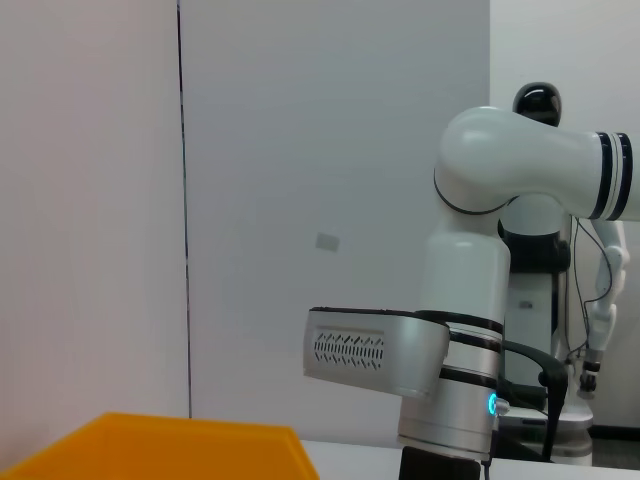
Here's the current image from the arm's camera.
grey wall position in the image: column 330, row 180
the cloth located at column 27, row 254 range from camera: cloth not visible
